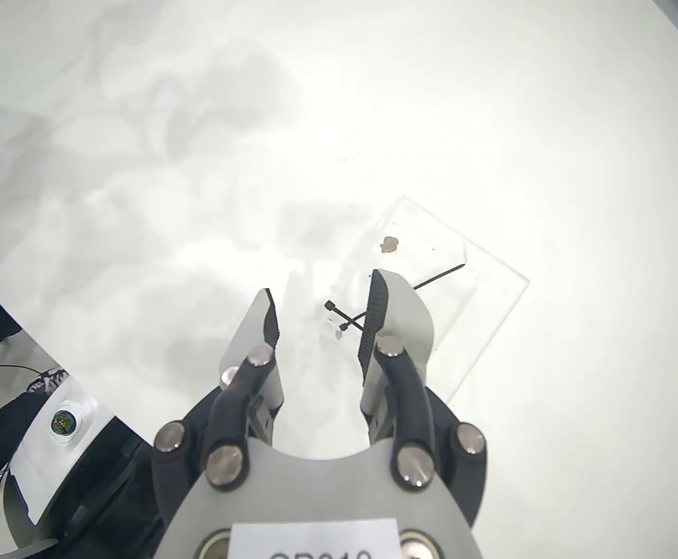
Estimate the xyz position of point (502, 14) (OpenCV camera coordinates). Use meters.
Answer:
(0.141, -0.209, 0.192)

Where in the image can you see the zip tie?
[440,277]

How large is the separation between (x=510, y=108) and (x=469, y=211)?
0.090m

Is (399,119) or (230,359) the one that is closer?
(230,359)

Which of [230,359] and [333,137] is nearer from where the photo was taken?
[230,359]

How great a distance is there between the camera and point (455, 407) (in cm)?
20.1

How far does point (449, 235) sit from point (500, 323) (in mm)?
81

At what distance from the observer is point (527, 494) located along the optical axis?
0.661ft

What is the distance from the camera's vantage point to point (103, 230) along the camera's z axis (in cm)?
18.2

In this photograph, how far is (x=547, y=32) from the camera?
19.3 cm

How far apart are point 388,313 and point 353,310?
10.5 centimetres

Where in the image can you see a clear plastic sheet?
(492, 303)

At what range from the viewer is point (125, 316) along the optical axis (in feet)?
0.601

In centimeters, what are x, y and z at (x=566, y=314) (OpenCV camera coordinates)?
(19.3, 3.7, 20.2)

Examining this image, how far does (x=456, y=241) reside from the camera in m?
0.200

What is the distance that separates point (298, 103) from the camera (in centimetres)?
18.9

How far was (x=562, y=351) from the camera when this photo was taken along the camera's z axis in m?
0.202

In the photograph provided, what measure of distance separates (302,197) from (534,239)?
0.187 m
